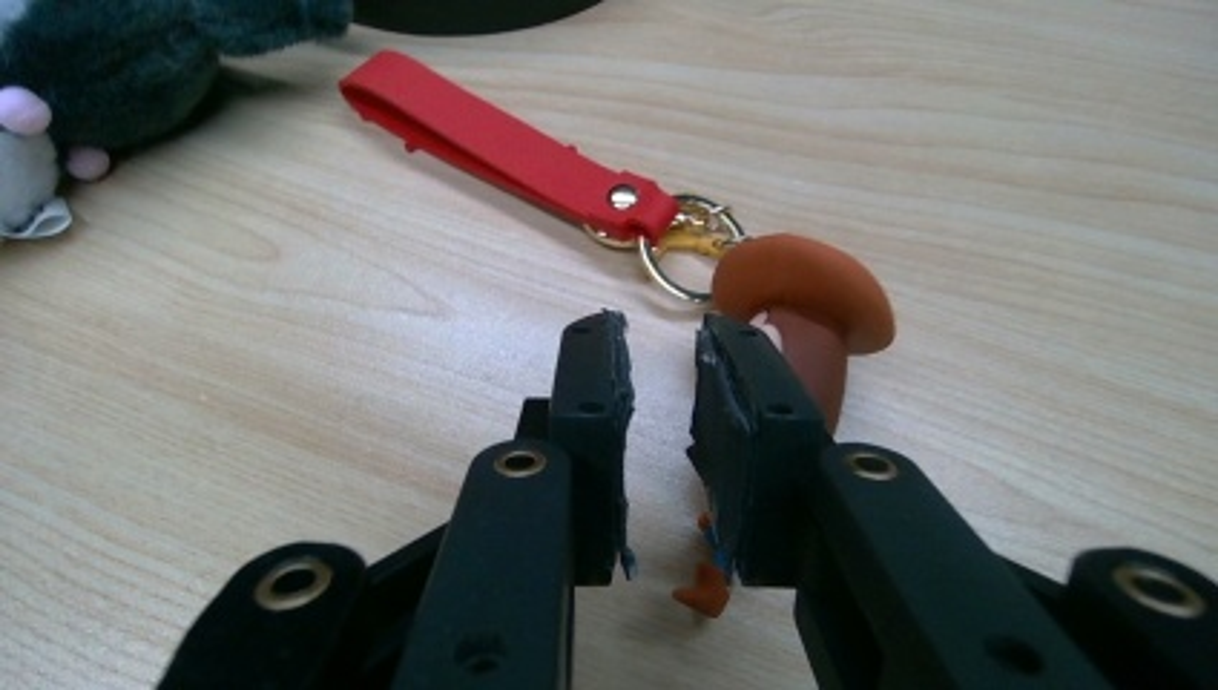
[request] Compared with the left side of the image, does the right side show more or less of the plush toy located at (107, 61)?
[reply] less
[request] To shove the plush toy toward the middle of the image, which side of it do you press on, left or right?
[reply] left
